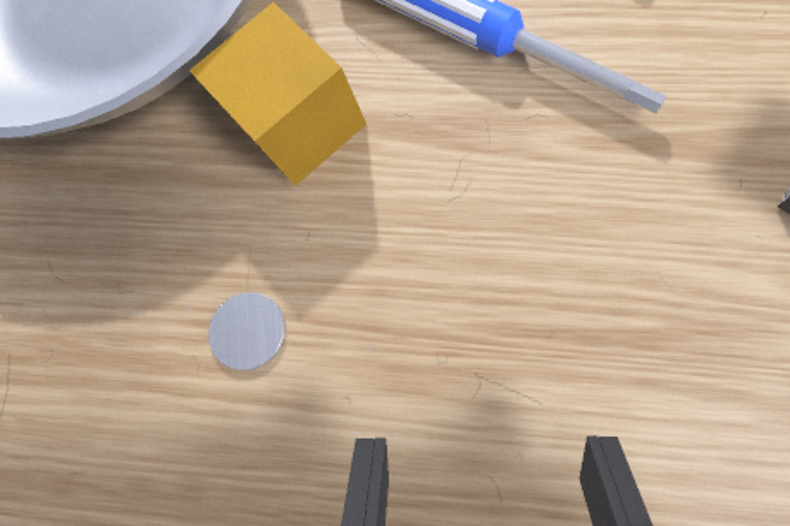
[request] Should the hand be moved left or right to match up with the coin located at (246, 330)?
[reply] left
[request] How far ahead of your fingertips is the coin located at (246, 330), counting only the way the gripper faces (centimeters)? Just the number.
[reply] 4.4
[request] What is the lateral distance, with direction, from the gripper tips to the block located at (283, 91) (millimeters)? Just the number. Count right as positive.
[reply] -48
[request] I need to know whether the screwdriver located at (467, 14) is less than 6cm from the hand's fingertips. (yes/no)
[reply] no
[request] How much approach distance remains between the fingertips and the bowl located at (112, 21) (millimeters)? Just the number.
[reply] 115
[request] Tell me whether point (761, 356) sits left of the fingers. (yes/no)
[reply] no
